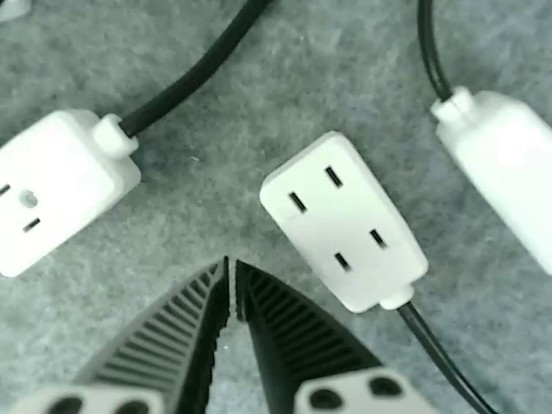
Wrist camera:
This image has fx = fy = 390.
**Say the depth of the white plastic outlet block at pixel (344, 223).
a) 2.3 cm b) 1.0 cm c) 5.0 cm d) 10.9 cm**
d

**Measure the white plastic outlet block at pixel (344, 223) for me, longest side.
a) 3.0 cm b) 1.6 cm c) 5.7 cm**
c

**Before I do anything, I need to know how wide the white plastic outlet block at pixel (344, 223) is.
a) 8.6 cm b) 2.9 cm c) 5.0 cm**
b

